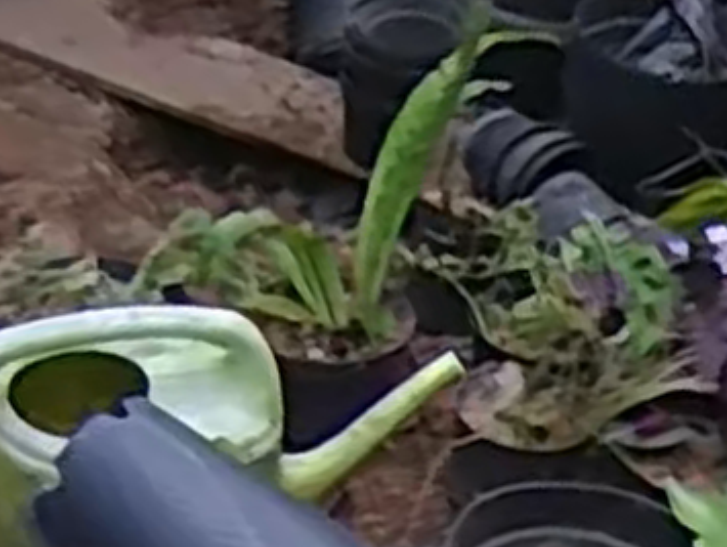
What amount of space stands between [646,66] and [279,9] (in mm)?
728

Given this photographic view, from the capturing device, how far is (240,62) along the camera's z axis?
2208 mm

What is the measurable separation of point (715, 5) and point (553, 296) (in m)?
0.513

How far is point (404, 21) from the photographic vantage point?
2.101 meters

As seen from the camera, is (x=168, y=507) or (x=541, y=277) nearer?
(x=168, y=507)

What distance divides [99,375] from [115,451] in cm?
25.1

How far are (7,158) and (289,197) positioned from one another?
37.8 centimetres

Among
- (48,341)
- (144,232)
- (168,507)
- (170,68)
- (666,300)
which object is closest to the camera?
(168,507)

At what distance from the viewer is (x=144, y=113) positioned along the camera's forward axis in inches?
85.12

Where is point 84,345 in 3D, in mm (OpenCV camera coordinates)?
(-220, 56, 1197)

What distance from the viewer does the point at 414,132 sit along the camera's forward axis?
1.537 meters

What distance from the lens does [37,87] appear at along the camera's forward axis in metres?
2.187

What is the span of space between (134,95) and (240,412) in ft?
3.394

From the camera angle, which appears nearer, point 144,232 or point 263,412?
point 263,412

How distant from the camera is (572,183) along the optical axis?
1.899m

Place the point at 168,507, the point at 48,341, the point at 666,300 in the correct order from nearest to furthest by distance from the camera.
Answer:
1. the point at 168,507
2. the point at 48,341
3. the point at 666,300

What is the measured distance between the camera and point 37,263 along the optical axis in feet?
5.392

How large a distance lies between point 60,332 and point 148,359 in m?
0.094

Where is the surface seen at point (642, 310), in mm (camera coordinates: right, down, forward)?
(246, 33, 1364)

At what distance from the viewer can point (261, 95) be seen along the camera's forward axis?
2179 mm

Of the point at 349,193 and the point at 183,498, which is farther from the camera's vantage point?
the point at 349,193

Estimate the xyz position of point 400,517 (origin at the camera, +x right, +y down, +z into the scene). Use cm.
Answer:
(3.6, 23.7, 147.9)

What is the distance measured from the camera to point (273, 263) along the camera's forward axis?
5.229 ft
